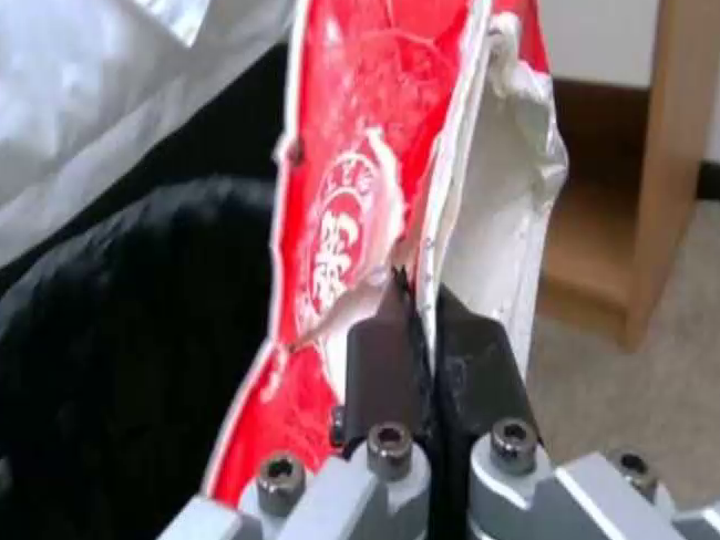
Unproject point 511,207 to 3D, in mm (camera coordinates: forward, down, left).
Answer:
(161, -14, -45)

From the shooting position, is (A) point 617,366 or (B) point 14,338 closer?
(B) point 14,338

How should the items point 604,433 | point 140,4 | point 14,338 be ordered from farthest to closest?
1. point 604,433
2. point 140,4
3. point 14,338

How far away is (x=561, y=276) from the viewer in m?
0.72

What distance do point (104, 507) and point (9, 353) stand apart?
0.262 feet

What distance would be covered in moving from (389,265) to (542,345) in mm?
641

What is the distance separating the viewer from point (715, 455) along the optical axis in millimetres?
581

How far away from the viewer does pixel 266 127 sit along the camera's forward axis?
697 millimetres

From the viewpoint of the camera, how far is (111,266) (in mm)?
270

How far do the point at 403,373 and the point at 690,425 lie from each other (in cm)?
63.8

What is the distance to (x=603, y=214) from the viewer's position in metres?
0.78

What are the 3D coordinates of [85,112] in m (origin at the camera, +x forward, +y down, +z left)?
(0.506, -0.108, 0.252)

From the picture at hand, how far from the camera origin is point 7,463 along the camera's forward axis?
0.800ft

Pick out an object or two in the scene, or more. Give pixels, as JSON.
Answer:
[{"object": "wrapper", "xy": [367, 188]}]

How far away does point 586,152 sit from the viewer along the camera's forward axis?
895 mm

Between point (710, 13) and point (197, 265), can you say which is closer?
point (197, 265)

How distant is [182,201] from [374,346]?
0.646 feet

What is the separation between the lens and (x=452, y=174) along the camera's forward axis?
0.13m
